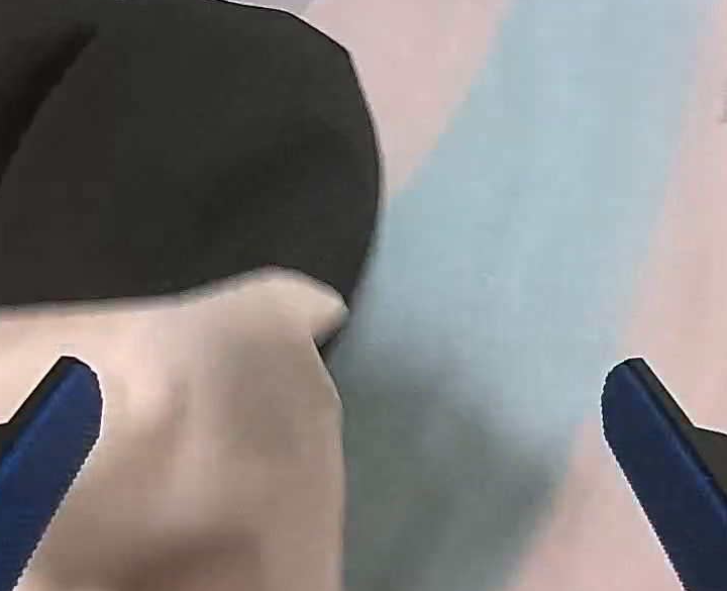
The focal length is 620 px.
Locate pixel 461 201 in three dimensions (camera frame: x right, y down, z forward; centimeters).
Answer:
(5.7, -5.4, 35.8)

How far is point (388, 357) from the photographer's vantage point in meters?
0.322

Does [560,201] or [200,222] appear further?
[560,201]

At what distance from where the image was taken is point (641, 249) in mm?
332

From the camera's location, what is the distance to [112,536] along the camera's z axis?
0.162m

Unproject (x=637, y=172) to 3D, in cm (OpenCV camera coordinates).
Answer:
(16.9, -7.1, 35.2)

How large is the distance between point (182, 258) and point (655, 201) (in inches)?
11.02

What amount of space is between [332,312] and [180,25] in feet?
0.363

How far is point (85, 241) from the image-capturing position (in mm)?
192

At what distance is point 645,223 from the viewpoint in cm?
33.8

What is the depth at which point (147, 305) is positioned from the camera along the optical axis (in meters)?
0.182

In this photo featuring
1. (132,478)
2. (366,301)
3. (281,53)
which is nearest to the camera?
(132,478)

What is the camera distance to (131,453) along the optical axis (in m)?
0.163

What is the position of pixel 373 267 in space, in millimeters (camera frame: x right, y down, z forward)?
(5, -16, 346)

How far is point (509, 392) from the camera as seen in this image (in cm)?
30.6

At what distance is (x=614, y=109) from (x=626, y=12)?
97 mm

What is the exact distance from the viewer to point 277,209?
0.195m

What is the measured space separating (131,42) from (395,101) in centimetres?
23.3

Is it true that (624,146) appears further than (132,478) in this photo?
Yes

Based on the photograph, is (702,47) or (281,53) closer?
(281,53)

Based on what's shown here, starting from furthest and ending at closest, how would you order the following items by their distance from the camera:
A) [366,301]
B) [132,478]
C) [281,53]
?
[366,301], [281,53], [132,478]

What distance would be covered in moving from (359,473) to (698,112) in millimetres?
310

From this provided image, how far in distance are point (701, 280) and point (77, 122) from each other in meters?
0.320
